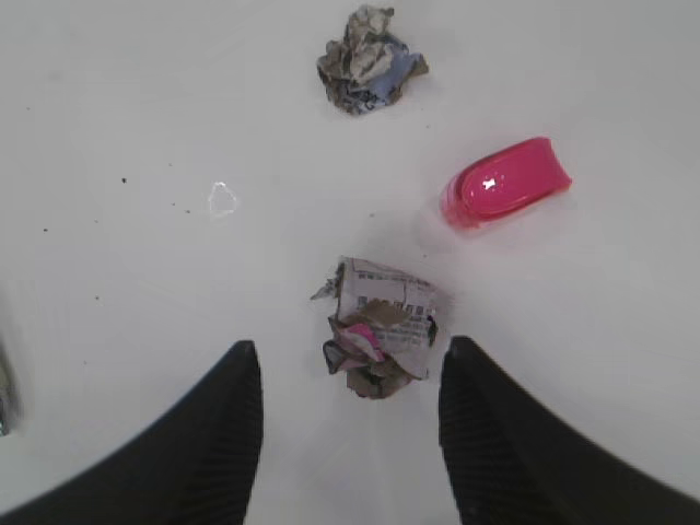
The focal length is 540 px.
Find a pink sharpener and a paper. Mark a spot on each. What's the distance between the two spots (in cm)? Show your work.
Pink sharpener: pixel (518, 175), depth ≈ 15.9 cm
Paper: pixel (365, 68), depth ≈ 17.9 cm
Gap in the image plane ≈ 5.9 cm
Depth gap = 17.9 − 15.9 = 2.0 cm
Straight-line distance = √(gap in the image plane² + depth gap²) = √(5.9² + 2.0²) = 6.2 cm
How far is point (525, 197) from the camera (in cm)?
15.8
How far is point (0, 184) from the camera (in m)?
0.21
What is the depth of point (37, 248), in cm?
20.8
